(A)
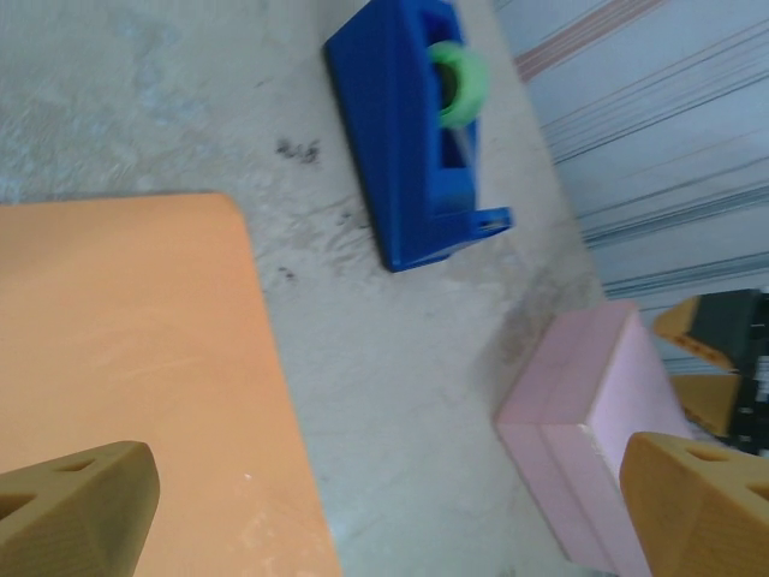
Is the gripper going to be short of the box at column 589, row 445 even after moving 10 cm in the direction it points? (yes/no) Yes
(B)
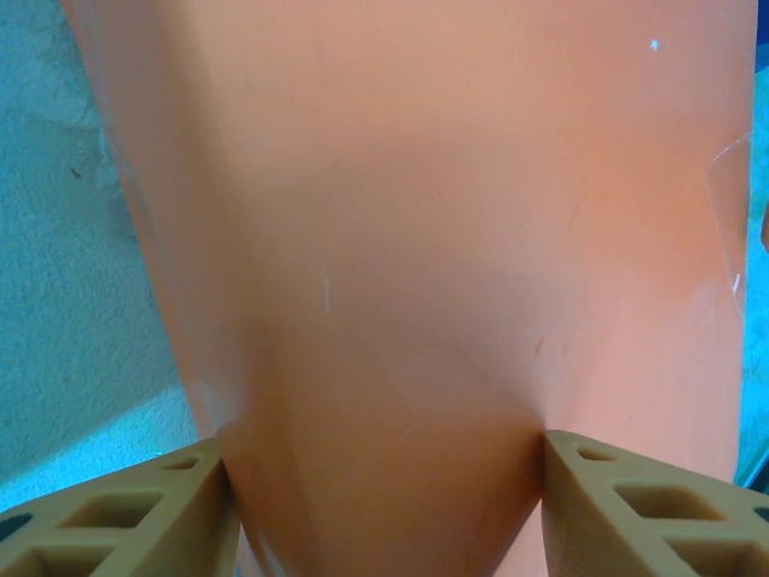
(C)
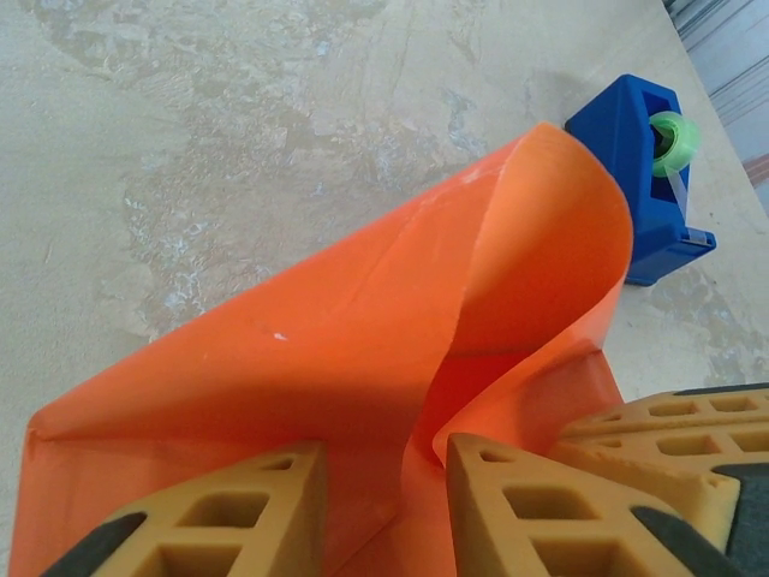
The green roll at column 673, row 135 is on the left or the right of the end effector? right
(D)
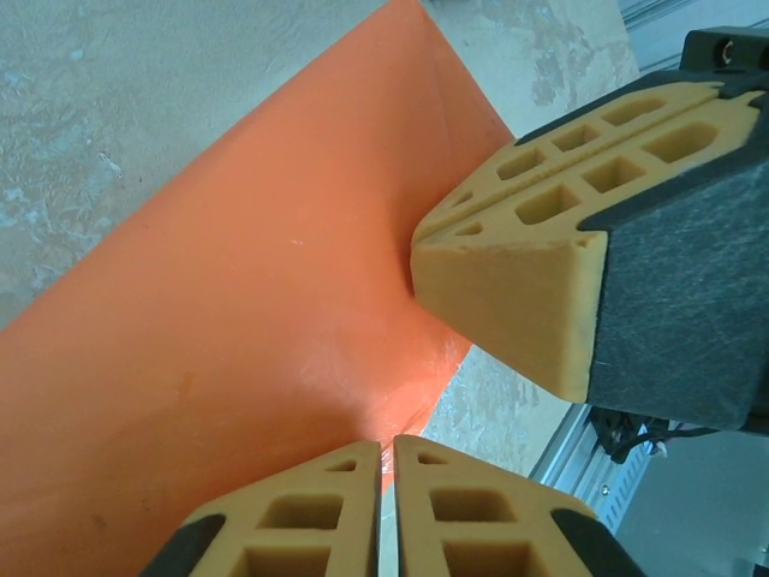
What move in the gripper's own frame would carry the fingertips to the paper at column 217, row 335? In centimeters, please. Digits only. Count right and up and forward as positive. [-2.8, +3.0, -0.3]
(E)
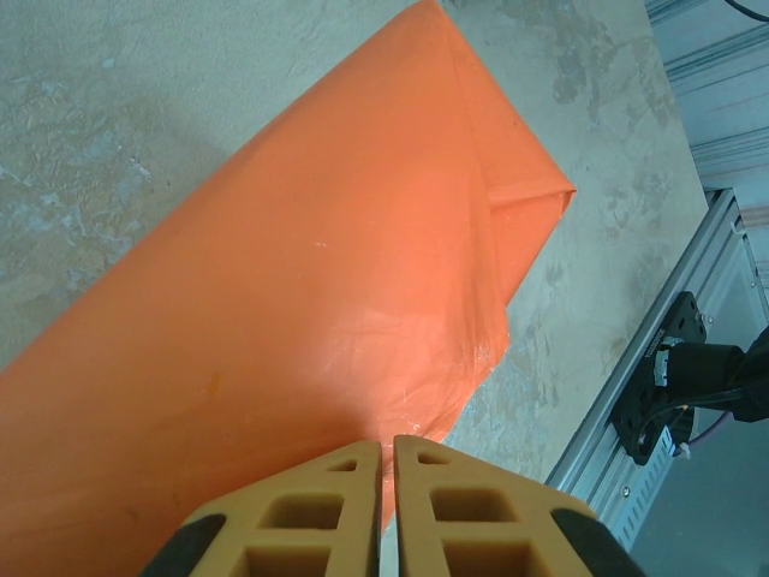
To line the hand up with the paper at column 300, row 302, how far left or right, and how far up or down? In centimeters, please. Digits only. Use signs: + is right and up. [-1.5, +3.2]
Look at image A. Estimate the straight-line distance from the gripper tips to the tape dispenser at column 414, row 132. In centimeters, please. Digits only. 20.6
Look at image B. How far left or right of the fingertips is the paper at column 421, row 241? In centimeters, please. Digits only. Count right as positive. +0.5
